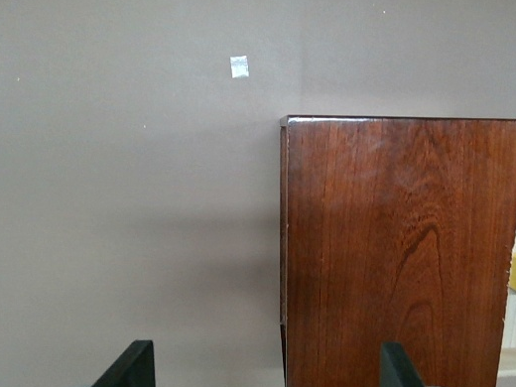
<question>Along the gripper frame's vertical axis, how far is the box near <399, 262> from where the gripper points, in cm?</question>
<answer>Down: 2.3 centimetres</answer>
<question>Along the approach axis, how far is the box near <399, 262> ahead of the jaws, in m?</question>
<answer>~0.257 metres</answer>
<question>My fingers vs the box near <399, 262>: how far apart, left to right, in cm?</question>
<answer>Right: 12.7 centimetres</answer>
